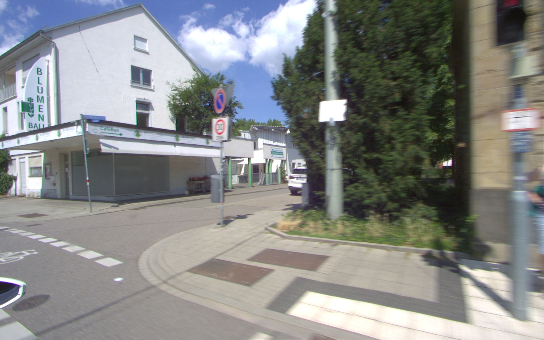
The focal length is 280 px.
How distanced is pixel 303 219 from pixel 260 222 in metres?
1.36

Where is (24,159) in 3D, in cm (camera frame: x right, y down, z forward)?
(-1807, -111, 2028)

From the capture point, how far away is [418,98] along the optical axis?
214 inches

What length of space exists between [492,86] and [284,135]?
30092 millimetres

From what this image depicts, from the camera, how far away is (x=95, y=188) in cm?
1525

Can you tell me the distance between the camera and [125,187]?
14904 mm

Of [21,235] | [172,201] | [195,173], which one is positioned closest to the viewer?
[21,235]

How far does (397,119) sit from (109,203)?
13138 mm

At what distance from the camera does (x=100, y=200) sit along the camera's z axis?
14.8m

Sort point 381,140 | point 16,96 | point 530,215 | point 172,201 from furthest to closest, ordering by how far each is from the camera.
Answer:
1. point 16,96
2. point 172,201
3. point 381,140
4. point 530,215

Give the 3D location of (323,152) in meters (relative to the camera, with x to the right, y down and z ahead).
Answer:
(1.22, -0.52, 6.57)

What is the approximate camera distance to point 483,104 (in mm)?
4099

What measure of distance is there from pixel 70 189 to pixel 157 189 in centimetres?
527

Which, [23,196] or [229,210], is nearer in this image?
[229,210]

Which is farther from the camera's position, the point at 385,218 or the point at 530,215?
the point at 385,218

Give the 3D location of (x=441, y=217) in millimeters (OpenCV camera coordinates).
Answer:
(3337, 798, 5479)

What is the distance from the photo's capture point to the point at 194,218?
9.05 meters

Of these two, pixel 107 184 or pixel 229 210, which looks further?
pixel 107 184

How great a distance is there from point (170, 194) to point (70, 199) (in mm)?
5568

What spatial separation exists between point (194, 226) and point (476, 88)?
6.86 meters

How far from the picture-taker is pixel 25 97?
20.0 m

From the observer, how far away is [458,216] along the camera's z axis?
554cm

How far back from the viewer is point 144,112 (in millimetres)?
21513
